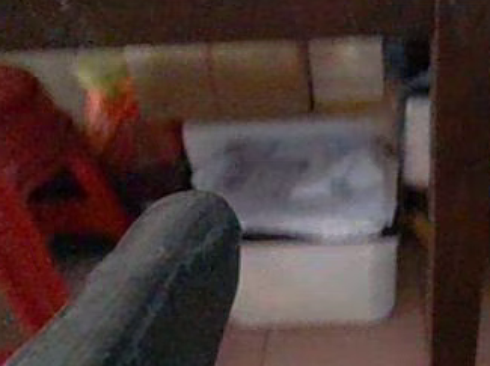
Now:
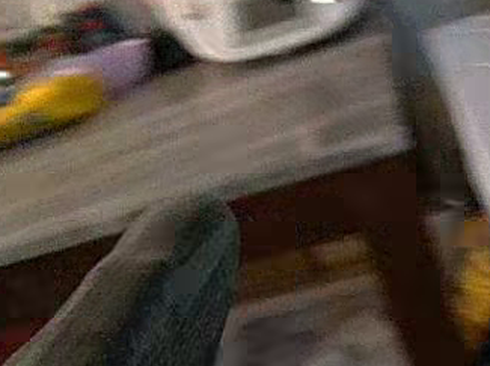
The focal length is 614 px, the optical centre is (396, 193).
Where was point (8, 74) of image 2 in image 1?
out of view
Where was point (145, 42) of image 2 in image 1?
out of view
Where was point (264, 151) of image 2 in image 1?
out of view
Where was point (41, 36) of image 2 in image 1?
out of view
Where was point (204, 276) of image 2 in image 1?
on the gripper
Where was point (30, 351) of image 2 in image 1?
on the gripper
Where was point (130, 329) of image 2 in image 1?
on the gripper
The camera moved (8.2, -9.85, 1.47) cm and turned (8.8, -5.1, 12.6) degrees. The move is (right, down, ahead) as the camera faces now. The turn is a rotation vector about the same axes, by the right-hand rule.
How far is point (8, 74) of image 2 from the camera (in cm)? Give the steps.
Match in image 1: out of view, so can't triangulate
Depth ≈ 95.1 cm
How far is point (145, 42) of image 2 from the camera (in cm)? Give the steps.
Match in image 1: out of view, so can't triangulate
Depth ≈ 97.0 cm
